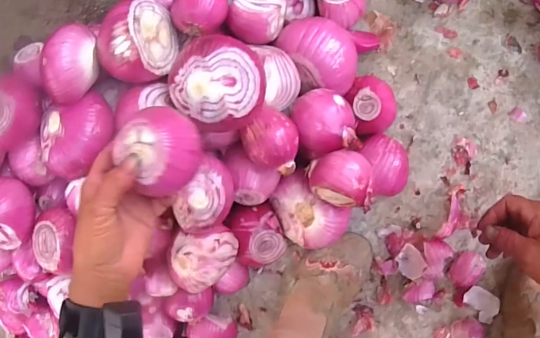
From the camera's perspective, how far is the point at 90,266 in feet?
0.91

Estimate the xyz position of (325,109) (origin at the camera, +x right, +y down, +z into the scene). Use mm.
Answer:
(60, -66, 404)

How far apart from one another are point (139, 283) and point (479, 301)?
0.47m

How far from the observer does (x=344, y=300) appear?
475 mm

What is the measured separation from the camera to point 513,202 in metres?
0.30

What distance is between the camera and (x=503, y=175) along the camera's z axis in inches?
17.02

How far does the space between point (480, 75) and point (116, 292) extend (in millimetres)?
499

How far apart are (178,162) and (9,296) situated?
37.5cm

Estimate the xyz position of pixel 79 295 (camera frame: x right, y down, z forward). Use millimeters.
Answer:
(-165, 102, 280)

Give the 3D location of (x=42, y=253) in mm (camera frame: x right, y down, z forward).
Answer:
(-267, 89, 375)

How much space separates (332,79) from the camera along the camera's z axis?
1.411ft

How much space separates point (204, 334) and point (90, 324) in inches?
10.68

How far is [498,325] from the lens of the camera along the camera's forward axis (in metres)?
0.43

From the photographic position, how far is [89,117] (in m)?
0.37

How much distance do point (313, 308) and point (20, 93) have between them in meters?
0.45

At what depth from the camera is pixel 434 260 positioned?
44.4cm

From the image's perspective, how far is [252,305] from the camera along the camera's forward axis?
0.57 metres
